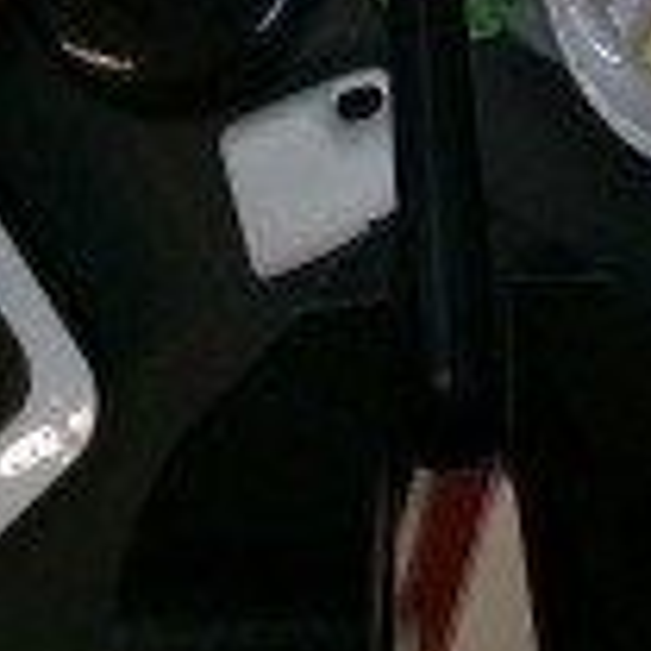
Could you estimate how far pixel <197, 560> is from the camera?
Roughly 7.8 cm.
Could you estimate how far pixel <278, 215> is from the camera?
Roughly 31.9 cm.
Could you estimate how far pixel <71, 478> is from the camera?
Roughly 36.8 cm.
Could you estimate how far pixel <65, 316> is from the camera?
Roughly 35.5 cm.
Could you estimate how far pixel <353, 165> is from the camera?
Roughly 31.9 cm.
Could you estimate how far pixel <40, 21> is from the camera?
Roughly 32.5 cm.
